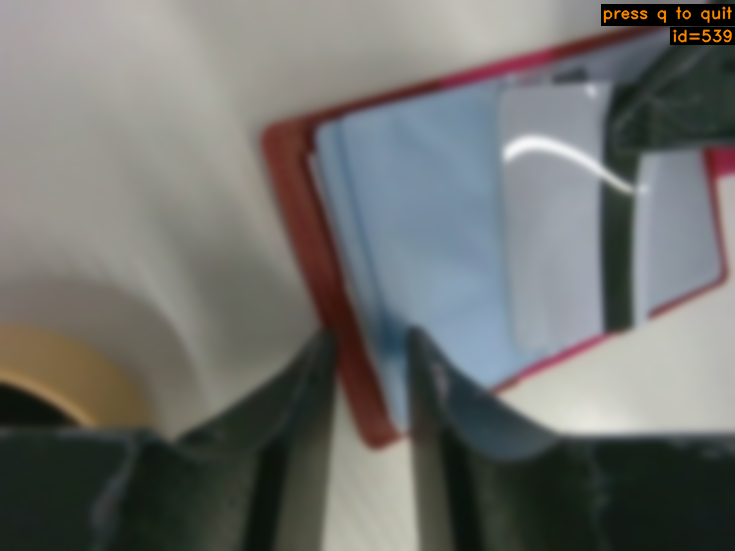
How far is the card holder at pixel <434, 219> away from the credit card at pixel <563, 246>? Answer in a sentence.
As the crow flies, the card holder at pixel <434, 219> to the credit card at pixel <563, 246> is 0.048 m.
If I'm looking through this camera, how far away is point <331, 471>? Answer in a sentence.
Point <331, 471> appears at a camera distance of 0.156 m.
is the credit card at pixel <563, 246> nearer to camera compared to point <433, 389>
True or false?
False
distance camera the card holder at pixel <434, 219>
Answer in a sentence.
The card holder at pixel <434, 219> sits 0.150 m from the camera.
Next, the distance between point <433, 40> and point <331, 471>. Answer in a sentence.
Going straight from point <433, 40> to point <331, 471> covers 0.138 m.
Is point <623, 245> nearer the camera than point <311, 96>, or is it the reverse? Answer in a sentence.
Out of point <623, 245> and point <311, 96>, closest to the camera is point <311, 96>.
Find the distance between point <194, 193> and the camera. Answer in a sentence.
From the viewpoint of this photo, point <194, 193> is 0.136 m away.
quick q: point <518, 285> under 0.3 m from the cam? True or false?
True
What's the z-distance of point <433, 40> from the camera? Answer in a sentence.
From where the picture was taken, point <433, 40> is about 0.152 m away.
